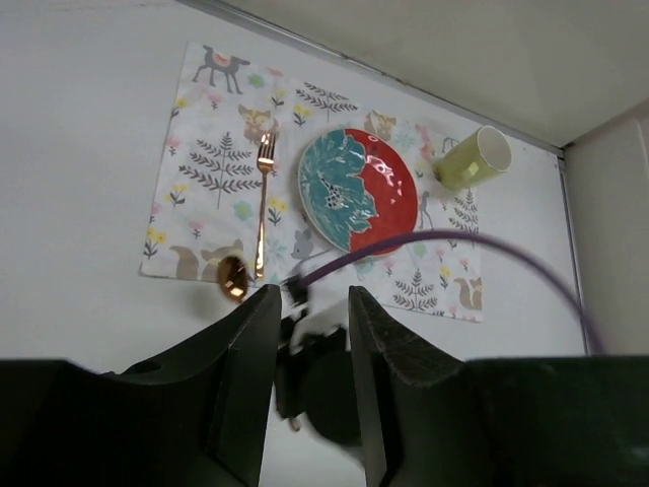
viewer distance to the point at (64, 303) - 43.1 centimeters
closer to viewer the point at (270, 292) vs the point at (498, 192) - the point at (270, 292)
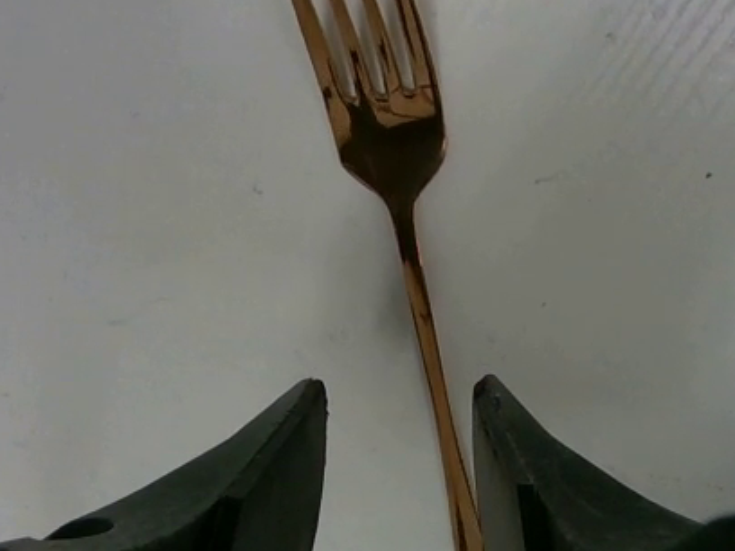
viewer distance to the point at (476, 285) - 17.4 centimeters
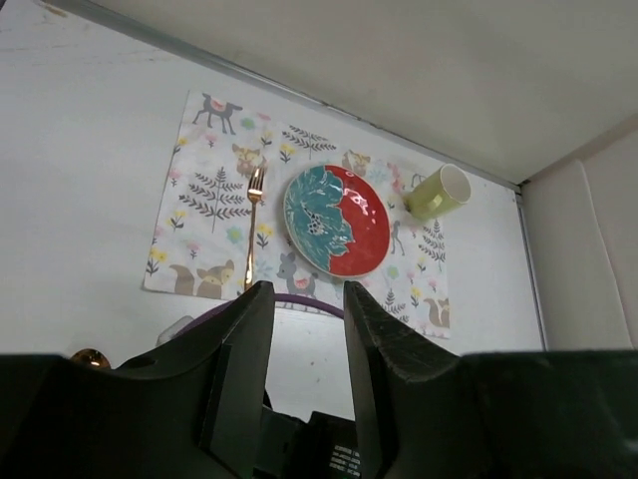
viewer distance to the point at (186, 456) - 6.5 centimeters
